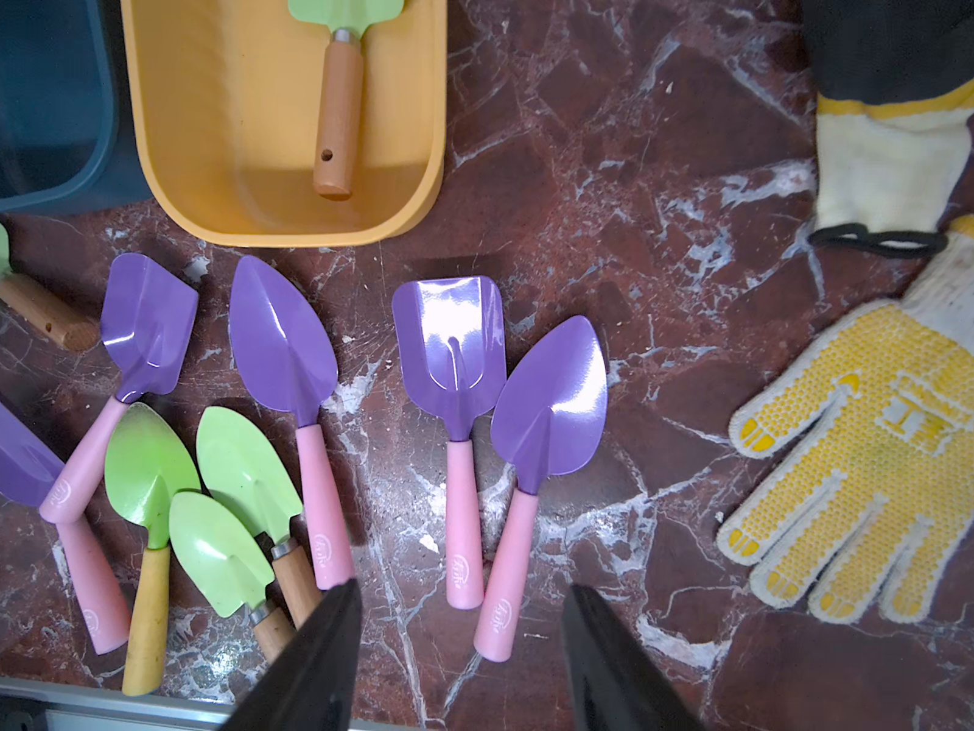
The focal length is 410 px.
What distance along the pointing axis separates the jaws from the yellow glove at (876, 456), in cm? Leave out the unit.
14.0
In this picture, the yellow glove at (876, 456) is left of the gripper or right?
right
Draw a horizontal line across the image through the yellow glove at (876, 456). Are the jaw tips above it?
no
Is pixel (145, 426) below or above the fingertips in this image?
above
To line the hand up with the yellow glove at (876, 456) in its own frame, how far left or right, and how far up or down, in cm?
right: 25.2, then down: 6.9
